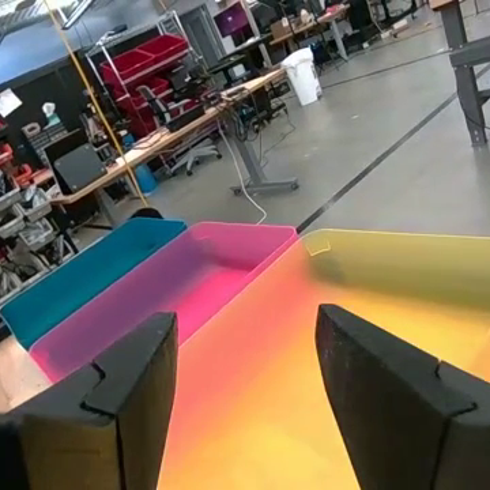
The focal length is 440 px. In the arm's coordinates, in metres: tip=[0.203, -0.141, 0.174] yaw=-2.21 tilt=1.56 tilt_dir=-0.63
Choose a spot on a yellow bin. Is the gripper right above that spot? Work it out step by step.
Yellow bin: pixel (448, 290)
Spot straight below the gripper: below the picture
Offset right in the picture ≈ 0.116 m
Offset up in the picture ≈ 0.201 m
Picture right, in the arm's axes = (cos(yaw), sin(yaw)) = (cos(-2.21), sin(-2.21)) = (-0.597, -0.803)
Picture up, in the arm's axes = (-sin(yaw), cos(yaw)) = (0.803, -0.597)
Move = offset right × picture right + offset up × picture up = 0.116 × (-0.597, -0.803) + 0.201 × (0.803, -0.597) = (0.092, -0.213) m
Target = tip + move = (0.203, -0.141) + (0.092, -0.213) = (0.295, -0.354) m
Distance to move = √(0.092² + (-0.213)²) = 0.232 m
Lined up (within 0.02 m)? 0.232 ≥ 0.02, so no
